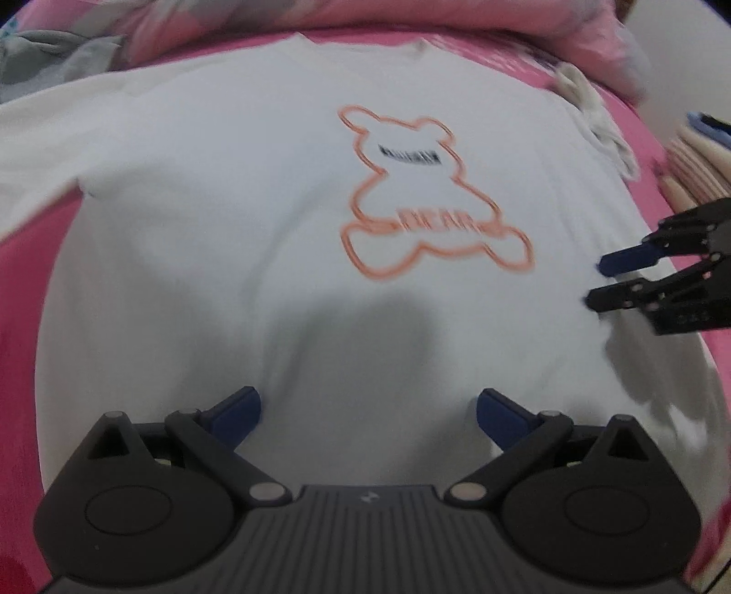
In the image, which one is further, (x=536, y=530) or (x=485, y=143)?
(x=485, y=143)

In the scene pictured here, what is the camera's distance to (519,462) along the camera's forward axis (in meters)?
0.072

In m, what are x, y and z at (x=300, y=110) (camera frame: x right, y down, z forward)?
(-0.058, -0.180, 0.248)

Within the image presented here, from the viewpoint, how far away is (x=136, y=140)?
20.8 centimetres

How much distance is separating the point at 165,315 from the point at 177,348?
2.1 centimetres

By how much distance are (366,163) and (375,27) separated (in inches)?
13.74

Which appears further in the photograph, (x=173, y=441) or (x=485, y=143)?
(x=485, y=143)

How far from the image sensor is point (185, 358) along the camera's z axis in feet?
0.499

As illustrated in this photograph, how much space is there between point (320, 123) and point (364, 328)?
0.181 metres

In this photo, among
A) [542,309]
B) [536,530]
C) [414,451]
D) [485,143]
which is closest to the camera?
[536,530]

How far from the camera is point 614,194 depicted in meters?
0.285

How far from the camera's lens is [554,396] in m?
0.178

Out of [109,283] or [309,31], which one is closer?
[109,283]

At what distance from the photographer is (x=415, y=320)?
184 millimetres

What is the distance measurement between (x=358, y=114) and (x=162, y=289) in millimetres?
213

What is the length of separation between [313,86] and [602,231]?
300mm

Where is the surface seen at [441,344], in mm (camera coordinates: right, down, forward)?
(38, 11, 180)

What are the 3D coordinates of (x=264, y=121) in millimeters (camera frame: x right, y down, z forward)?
(-85, -163, 235)

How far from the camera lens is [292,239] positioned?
0.193m

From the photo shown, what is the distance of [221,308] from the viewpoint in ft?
0.549

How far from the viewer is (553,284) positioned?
0.214 m

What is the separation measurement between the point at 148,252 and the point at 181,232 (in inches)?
0.94

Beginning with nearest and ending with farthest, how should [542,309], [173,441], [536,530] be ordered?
[536,530]
[173,441]
[542,309]
